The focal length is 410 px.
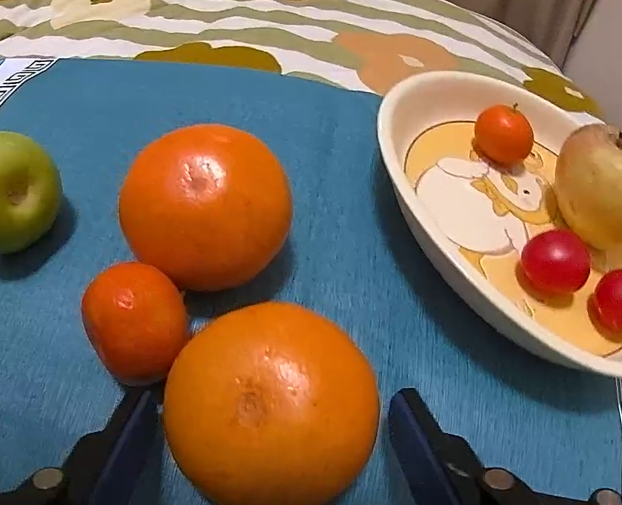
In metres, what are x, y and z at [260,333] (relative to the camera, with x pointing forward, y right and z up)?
(0.096, -0.012, -0.019)

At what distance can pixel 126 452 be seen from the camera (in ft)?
0.260

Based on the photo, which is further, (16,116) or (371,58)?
(371,58)

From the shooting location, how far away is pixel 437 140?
0.735ft

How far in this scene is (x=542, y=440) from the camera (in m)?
0.134

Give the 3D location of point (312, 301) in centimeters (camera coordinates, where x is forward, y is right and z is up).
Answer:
(15.7, 0.1, -1.9)

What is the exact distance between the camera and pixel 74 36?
66.6 cm

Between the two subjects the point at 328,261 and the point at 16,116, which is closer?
the point at 328,261

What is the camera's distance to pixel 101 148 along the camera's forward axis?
19.7 centimetres

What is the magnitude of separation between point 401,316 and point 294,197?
0.074 metres

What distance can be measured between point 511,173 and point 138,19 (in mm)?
818

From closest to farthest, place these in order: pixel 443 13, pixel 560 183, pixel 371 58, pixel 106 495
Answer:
pixel 106 495, pixel 560 183, pixel 371 58, pixel 443 13

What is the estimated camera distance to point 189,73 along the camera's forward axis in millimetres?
258

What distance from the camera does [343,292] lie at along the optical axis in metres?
0.162

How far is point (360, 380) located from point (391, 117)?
0.130 meters

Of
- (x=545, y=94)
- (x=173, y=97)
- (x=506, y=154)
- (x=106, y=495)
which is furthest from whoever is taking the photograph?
(x=545, y=94)

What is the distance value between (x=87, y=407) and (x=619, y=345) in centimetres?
23.4

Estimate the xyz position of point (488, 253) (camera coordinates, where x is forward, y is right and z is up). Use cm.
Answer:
(18.0, 8.3, 0.1)

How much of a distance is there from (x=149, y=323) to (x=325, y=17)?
0.849 meters

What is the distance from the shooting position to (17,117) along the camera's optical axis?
210 mm

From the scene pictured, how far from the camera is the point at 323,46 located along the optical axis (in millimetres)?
682

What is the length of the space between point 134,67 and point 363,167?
184 millimetres

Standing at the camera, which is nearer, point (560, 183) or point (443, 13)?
point (560, 183)
